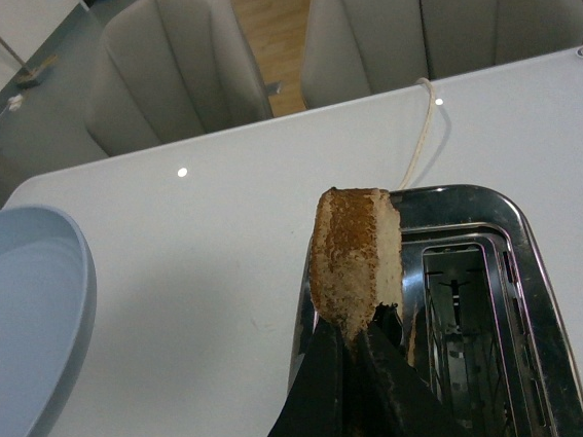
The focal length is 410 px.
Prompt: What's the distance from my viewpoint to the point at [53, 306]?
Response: About 239 millimetres.

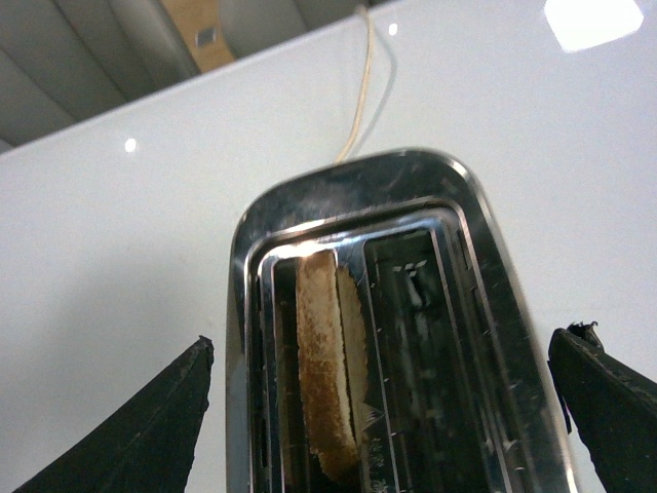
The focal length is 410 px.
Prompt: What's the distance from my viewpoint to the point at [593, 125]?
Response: About 397 millimetres.

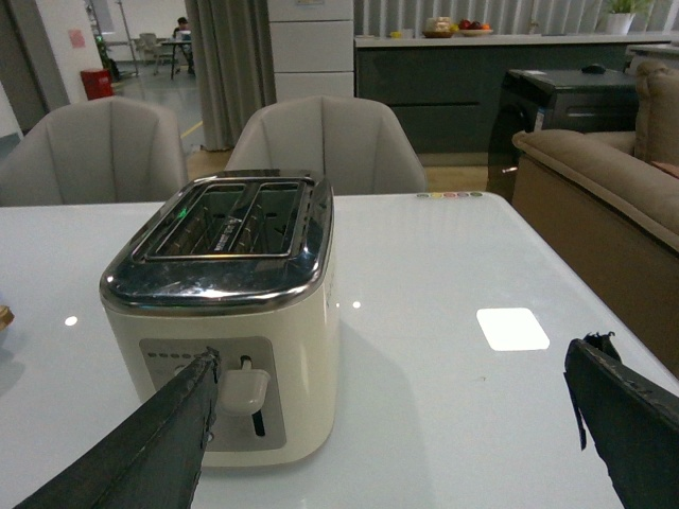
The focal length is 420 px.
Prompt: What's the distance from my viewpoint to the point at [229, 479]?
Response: About 348 millimetres.

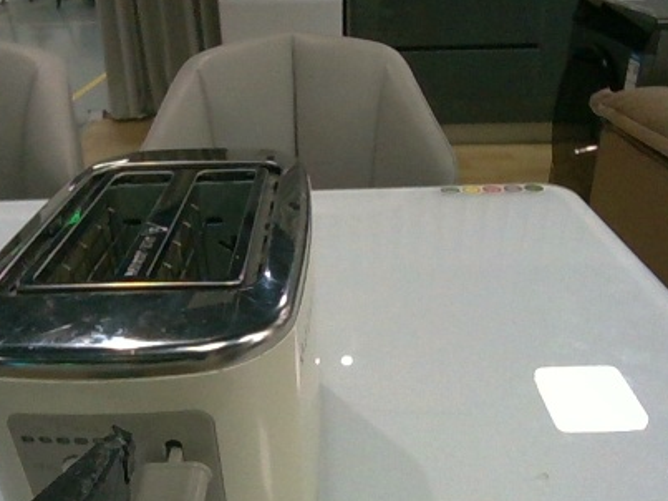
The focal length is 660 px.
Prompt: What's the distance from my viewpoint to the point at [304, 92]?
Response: About 1037 millimetres.

